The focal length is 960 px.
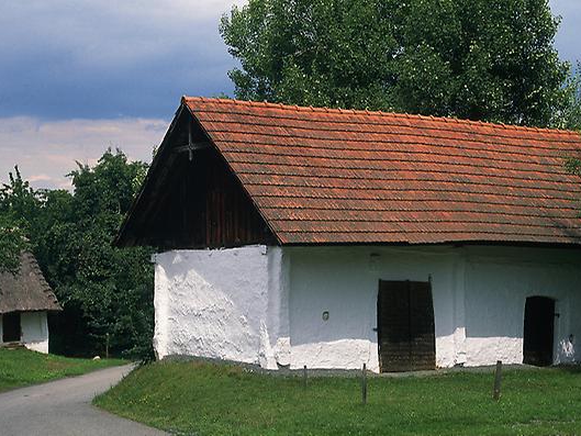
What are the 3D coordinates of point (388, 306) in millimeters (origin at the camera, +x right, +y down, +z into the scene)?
(1933, 1760, 19017)

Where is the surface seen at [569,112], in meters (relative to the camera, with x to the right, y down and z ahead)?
(10.68, -4.04, 36.82)

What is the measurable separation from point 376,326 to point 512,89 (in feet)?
52.6

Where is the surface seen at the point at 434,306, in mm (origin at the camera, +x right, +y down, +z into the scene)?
(2923, 1807, 19533)

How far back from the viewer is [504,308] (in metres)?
20.3

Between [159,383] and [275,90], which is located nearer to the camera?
[159,383]

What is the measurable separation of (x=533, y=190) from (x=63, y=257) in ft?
84.4

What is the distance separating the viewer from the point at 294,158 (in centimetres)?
1911

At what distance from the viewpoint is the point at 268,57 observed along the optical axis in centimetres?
3819

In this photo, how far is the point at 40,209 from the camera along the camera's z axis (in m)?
45.2

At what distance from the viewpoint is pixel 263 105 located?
67.0 feet

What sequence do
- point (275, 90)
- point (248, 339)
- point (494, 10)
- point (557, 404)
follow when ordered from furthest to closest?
point (275, 90) → point (494, 10) → point (248, 339) → point (557, 404)

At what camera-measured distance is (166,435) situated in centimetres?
1411

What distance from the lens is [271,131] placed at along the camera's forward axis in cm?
1967

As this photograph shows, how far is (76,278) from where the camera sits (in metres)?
41.9

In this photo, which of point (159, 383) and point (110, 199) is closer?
point (159, 383)

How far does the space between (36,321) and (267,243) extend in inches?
952

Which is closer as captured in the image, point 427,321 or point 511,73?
point 427,321

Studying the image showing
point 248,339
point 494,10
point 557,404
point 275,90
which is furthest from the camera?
point 275,90

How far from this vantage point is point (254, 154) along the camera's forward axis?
18.6 metres

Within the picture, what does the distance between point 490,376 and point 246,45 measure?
24.9m

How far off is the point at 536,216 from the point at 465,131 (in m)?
3.42

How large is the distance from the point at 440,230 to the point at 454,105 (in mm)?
13994
